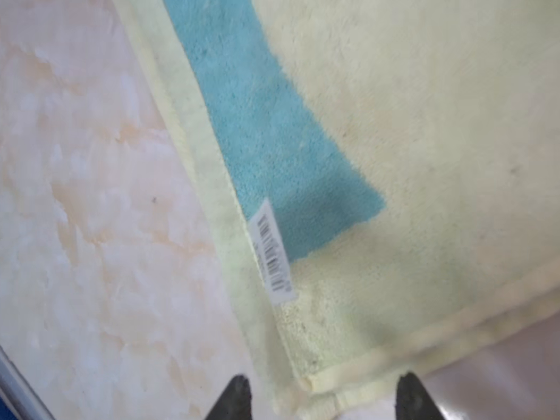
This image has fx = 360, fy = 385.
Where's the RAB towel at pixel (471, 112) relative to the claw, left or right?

Right.

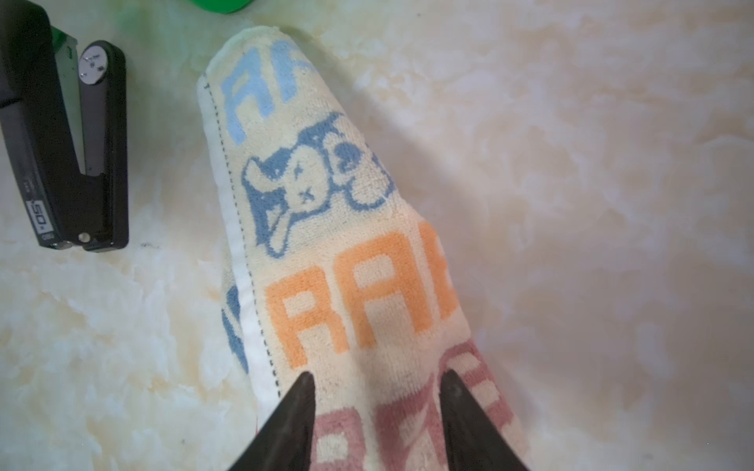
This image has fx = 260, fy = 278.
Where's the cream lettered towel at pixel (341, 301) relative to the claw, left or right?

Left.

